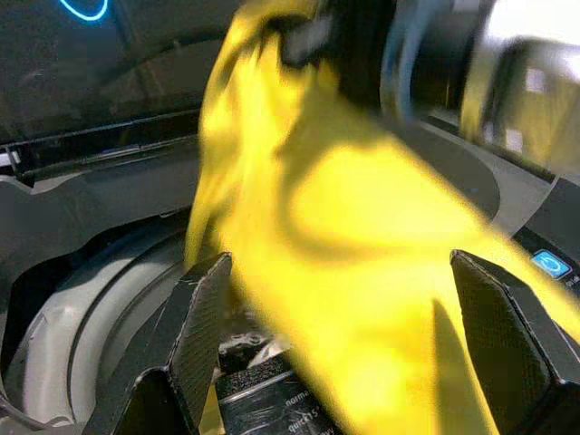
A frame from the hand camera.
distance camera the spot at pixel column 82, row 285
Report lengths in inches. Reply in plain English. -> It's roughly 15.0 in from the lens.
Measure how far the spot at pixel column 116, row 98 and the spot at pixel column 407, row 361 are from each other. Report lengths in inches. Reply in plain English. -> About 14.1 in.
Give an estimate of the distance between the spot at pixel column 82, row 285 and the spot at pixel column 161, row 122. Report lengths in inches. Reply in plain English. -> Around 7.4 in.
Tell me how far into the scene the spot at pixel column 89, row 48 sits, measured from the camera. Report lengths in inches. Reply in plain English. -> The depth is 12.9 in.
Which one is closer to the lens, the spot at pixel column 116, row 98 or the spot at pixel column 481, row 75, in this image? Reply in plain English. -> It's the spot at pixel column 481, row 75.
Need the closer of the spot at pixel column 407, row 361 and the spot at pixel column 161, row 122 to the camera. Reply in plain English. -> The spot at pixel column 407, row 361 is closest.
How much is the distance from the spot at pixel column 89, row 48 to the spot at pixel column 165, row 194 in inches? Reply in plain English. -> Roughly 5.8 in.
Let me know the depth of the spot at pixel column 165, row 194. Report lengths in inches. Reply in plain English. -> Roughly 14.9 in from the viewpoint.
